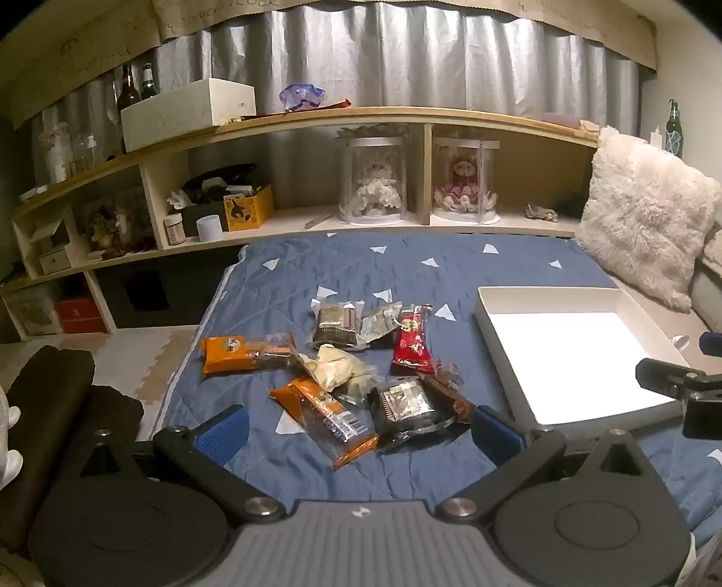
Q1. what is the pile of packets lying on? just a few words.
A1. a blue cover with white triangles

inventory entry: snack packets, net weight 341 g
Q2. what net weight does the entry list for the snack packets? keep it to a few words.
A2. 341 g

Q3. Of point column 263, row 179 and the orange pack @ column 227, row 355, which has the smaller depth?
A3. orange pack @ column 227, row 355

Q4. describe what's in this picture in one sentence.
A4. a gripper faces a bed-like surface with a pile of packets and a white tray on a blue cover, with a curved wooden shelf and a silvery curtain behind.

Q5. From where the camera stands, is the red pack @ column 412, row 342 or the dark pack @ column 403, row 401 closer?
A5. dark pack

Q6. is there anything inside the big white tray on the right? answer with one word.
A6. no

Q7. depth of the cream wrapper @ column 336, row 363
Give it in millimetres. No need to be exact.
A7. 402

